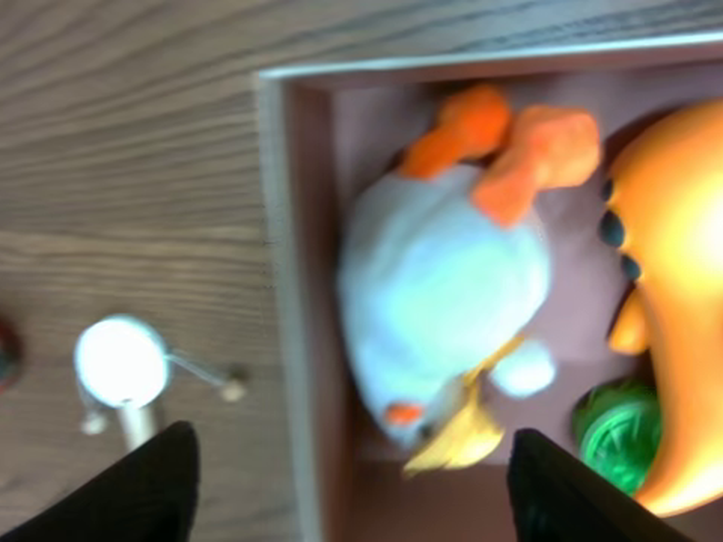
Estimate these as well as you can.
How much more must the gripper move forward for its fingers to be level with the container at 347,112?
Roughly 151 millimeters
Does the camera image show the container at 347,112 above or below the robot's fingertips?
Above
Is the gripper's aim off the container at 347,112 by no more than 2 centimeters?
No
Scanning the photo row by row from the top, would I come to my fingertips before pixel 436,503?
Yes
